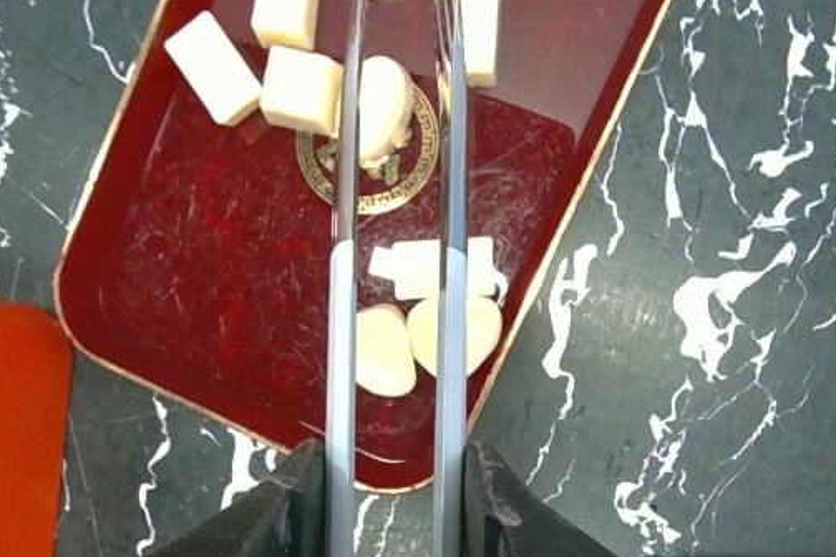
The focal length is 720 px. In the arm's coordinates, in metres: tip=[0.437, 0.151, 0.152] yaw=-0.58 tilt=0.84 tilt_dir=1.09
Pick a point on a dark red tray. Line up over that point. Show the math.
Dark red tray: at (194, 262)
Spot straight below the gripper: (446, 405)
Offset right in the picture ≈ -0.099 m
Offset up in the picture ≈ 0.057 m
Picture right, in the arm's axes = (cos(yaw), sin(yaw)) = (cos(-0.58), sin(-0.58)) = (0.836, -0.548)
Picture up, in the arm's axes = (-sin(yaw), cos(yaw)) = (0.548, 0.836)
Move = offset right * picture right + offset up * picture up = -0.099 * (0.836, -0.548) + 0.057 * (0.548, 0.836) = (-0.052, 0.102) m
Goal = tip + move = (0.437, 0.151) + (-0.052, 0.102) = (0.385, 0.253) m
Length of the move = sqrt((-0.052)^2 + 0.102^2) = 0.114 m
Lined up already (within 0.02 m)? 0.114 >= 0.02, so no
